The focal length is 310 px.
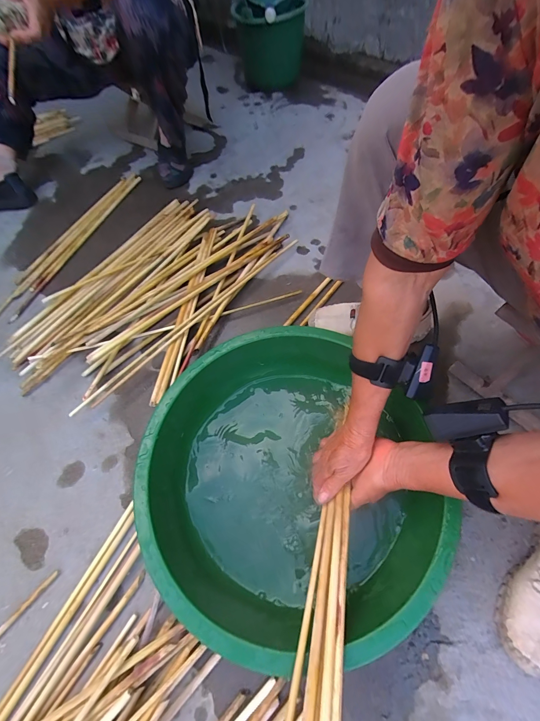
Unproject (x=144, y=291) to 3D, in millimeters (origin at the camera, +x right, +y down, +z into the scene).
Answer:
(-278, -153, 678)

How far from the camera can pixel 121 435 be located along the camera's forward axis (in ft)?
1.863

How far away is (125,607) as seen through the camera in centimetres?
44.6

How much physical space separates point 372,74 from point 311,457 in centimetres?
148.3

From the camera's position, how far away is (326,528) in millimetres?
396

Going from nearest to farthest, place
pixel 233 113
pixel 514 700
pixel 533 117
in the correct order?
pixel 533 117
pixel 514 700
pixel 233 113

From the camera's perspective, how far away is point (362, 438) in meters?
0.394

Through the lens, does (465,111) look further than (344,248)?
No

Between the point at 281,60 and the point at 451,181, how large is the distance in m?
1.170

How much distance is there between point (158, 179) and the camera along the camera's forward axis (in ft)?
2.990

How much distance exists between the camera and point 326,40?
3.829 feet

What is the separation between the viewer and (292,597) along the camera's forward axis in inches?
16.11

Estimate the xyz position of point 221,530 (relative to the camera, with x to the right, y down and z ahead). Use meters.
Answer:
(-0.071, 0.250, 0.459)

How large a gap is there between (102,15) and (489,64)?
85.4cm

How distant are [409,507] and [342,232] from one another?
410 mm

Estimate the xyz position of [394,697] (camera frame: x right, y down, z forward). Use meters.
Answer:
(0.158, 0.423, 0.395)

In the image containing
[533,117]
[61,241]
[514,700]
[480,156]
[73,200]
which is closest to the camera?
[533,117]

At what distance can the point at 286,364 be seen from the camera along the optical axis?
544 mm

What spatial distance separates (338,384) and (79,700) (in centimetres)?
53.3

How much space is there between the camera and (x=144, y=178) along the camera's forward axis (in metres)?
0.901

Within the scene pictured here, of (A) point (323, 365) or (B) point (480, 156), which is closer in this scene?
(B) point (480, 156)

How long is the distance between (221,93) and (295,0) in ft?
1.099

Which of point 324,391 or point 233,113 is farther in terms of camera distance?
point 233,113
